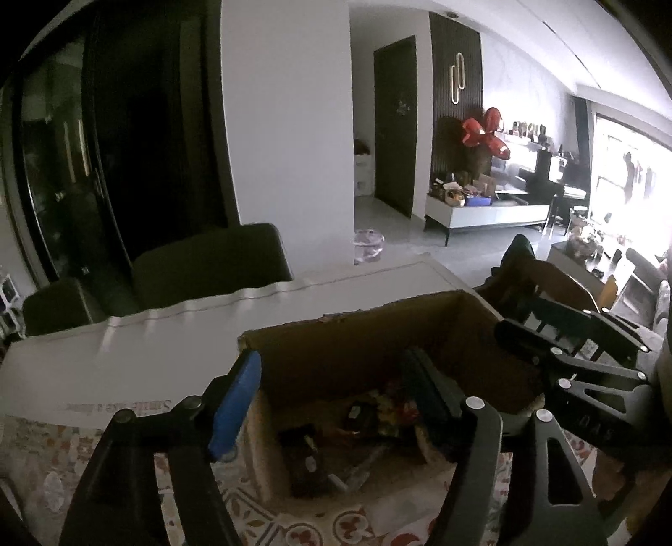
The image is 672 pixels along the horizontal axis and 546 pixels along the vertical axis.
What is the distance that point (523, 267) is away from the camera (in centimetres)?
50.3

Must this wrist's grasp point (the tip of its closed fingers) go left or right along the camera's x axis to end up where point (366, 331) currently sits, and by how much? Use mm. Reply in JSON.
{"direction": "right", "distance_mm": 31}

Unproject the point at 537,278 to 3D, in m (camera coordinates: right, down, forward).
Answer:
(0.486, -0.017, 0.474)

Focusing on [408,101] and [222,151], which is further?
[408,101]

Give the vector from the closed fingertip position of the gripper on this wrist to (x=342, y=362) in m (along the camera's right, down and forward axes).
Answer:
(0.010, 0.044, 0.126)

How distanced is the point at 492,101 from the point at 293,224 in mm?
2527

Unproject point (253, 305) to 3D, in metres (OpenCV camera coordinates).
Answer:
(-0.151, 0.039, 0.475)

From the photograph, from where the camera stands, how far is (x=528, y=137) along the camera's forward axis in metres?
2.056

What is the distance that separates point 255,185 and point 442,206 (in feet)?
5.390

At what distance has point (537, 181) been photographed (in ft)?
7.905

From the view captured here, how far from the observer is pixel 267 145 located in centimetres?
100.5

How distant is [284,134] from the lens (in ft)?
3.285

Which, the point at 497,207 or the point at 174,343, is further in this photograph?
the point at 497,207

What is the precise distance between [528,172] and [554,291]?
3.172 metres

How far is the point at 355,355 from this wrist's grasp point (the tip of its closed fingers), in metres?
0.130

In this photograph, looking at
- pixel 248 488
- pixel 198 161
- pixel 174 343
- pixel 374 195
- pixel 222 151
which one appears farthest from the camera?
pixel 374 195

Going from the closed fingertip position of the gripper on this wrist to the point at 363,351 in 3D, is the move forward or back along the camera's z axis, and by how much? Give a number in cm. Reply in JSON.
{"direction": "forward", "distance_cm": 12.4}

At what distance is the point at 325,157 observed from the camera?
112.5cm

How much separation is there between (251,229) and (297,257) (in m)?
0.854

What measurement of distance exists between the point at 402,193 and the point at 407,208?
7.60 inches

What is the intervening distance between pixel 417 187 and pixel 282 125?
184.2 centimetres

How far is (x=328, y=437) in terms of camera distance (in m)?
0.248

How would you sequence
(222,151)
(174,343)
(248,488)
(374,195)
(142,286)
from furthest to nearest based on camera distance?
1. (374,195)
2. (222,151)
3. (142,286)
4. (174,343)
5. (248,488)

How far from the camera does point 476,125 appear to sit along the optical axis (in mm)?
1809

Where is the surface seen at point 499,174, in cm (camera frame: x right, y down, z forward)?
(184.8, -124.0, 224.4)

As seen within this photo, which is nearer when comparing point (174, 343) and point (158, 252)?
point (174, 343)

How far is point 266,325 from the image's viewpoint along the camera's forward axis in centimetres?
43.2
